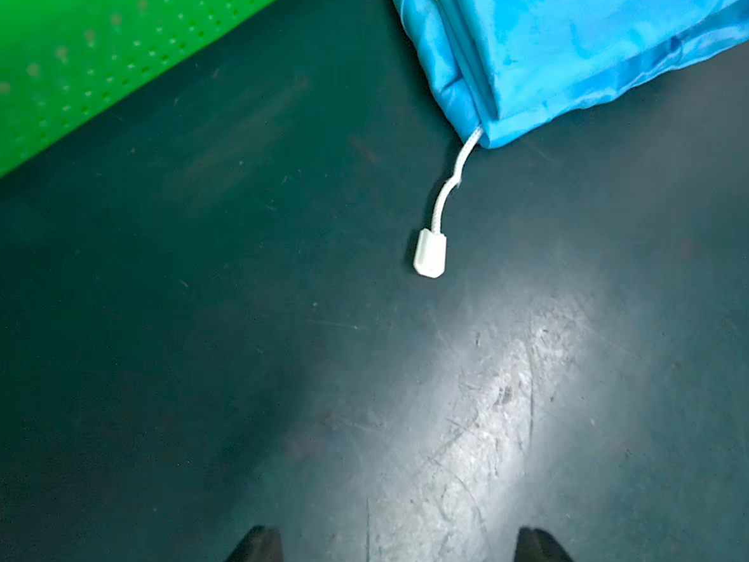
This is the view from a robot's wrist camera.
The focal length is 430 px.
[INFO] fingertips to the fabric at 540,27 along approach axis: 14.2cm
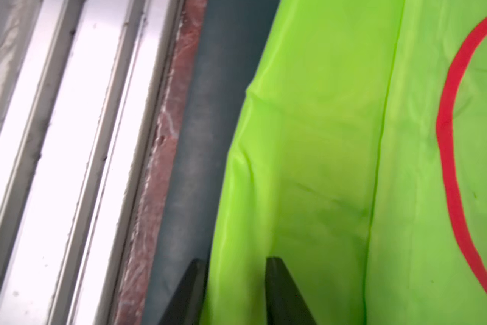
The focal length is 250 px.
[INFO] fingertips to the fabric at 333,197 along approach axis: 2.3cm
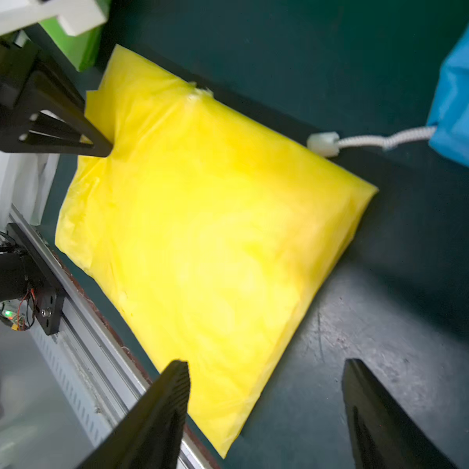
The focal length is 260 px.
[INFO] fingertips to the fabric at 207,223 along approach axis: 9.0cm
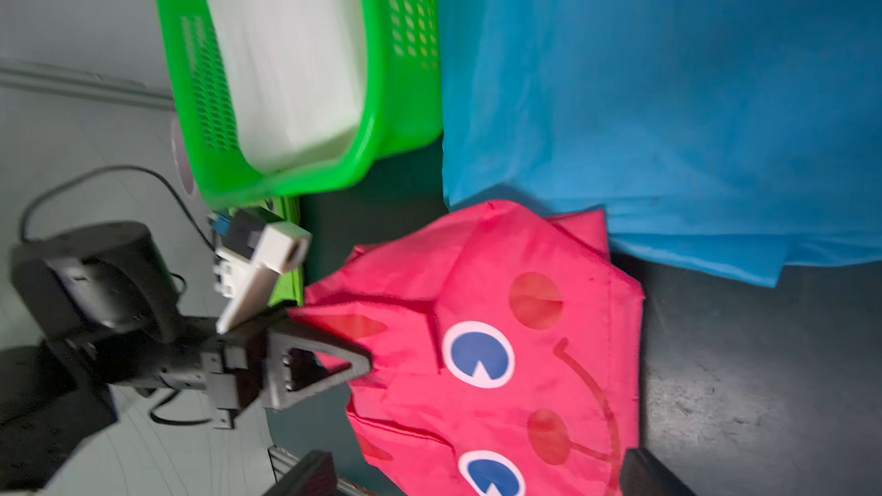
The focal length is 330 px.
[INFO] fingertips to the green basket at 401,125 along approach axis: 16.9cm
